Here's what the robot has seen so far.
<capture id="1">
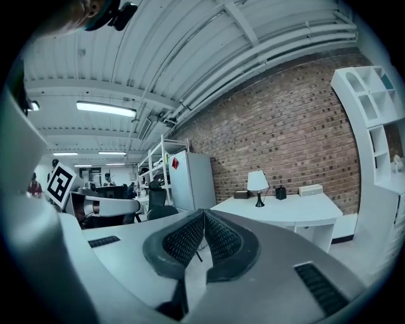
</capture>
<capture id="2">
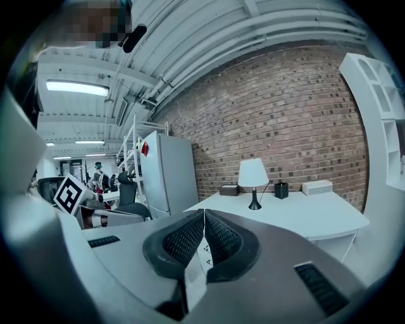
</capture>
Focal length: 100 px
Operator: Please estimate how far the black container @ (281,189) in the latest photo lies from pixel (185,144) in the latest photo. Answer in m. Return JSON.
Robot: {"value_m": 1.15}
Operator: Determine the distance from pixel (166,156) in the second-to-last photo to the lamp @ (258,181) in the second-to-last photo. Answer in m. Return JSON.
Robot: {"value_m": 1.60}
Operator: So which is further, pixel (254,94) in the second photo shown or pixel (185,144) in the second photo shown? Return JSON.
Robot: {"value": "pixel (185,144) in the second photo shown"}
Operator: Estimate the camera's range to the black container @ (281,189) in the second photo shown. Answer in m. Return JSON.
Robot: {"value_m": 0.64}
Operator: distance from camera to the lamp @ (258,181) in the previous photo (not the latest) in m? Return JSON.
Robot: {"value_m": 0.83}
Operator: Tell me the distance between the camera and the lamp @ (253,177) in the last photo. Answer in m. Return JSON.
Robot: {"value_m": 0.57}
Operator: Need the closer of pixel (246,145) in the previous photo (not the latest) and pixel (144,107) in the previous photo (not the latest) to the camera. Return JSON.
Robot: {"value": "pixel (246,145) in the previous photo (not the latest)"}
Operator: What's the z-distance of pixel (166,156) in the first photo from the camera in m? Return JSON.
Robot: {"value_m": 1.77}
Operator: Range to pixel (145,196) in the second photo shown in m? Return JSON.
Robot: {"value_m": 1.13}
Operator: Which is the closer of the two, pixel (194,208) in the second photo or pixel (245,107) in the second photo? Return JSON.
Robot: {"value": "pixel (194,208) in the second photo"}
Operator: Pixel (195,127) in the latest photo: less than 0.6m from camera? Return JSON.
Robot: {"value": false}
